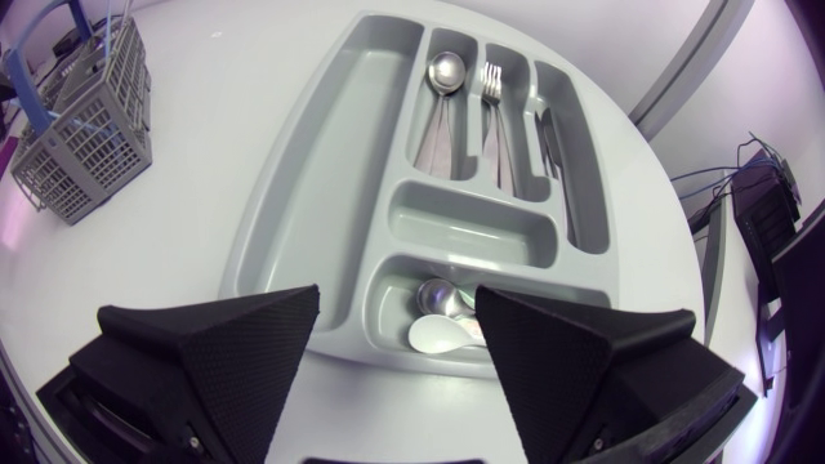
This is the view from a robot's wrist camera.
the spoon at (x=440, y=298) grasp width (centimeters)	2.2
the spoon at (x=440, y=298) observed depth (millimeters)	190
